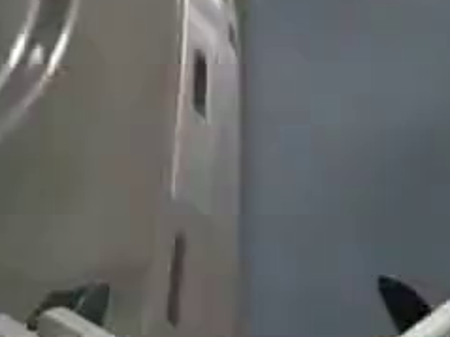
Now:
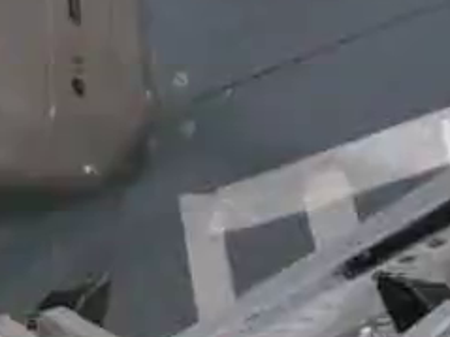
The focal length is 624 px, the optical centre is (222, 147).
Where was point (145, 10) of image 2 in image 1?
[243, 299]
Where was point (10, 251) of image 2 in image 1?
out of view
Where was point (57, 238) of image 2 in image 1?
out of view
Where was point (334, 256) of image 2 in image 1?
out of view
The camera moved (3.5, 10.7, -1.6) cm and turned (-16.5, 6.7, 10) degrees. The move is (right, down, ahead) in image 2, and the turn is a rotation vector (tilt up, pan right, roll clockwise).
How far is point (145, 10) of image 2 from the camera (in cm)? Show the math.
Match in image 1: (243, 299)
Lens distortion: small
With the camera's turn undone = (243, 299) rotated by (16.5, -6.7, -10) degrees = (180, 118)
Parallax in y = 118 − 10 = 108 px
Pixels from centre = 118 − 147 = -29 px
Depth = (focal length × move down − pixels from centre × move ahead) / parallax = (624 × 10.7 − (-29) × (-1.6)) / 108 = (6676.8 − 46.4) / 108 = 6630.4 / 108 = 61.4 cm
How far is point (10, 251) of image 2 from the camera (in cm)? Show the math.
Match in image 1: out of view, so can't triangulate
Depth ≈ 64.4 cm
